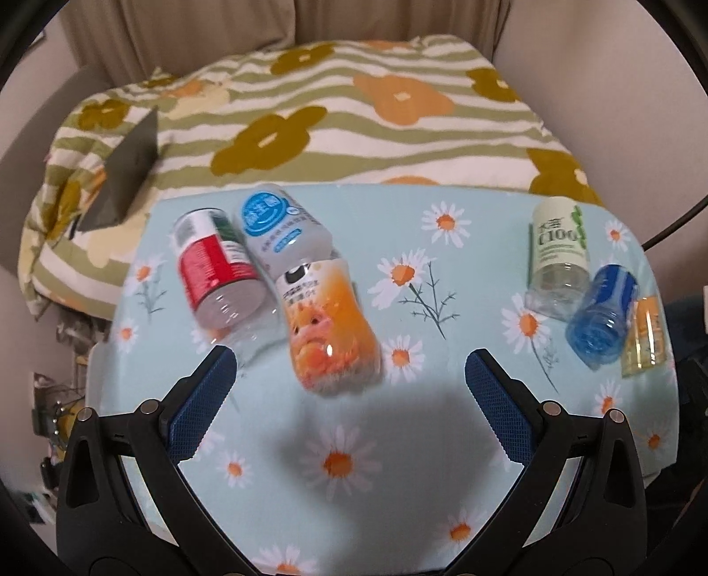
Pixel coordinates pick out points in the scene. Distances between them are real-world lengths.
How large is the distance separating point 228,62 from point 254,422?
132.9 centimetres

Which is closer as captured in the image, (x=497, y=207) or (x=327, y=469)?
(x=327, y=469)

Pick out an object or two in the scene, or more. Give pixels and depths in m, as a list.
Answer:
- orange cup (328, 328): 0.166 m
- white-blue cup (279, 228): 0.196 m
- dark laptop (128, 173): 0.505 m
- red cup (217, 270): 0.183 m
- daisy tablecloth (443, 465): 0.171 m
- striped flower quilt (354, 115): 0.586 m

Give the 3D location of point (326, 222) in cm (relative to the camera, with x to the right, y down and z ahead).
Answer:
(-2.6, -4.9, 26.8)

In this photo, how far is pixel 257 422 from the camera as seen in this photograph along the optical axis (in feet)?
0.624

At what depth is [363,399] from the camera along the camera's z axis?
199 millimetres

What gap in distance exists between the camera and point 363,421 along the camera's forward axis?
191 millimetres

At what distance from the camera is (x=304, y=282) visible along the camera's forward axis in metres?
0.181

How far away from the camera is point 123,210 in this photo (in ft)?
1.721

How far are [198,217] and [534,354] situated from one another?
328mm

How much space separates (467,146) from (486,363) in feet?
1.742

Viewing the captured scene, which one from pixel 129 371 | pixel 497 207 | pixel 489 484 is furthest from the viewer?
pixel 497 207

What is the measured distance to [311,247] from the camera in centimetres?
20.2

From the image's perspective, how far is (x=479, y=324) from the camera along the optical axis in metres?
0.221

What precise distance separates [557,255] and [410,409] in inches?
7.13

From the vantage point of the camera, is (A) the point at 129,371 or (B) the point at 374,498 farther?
(A) the point at 129,371

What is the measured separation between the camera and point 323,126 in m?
0.565

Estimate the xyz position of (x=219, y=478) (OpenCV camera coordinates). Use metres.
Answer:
(-0.116, 0.180, 0.165)
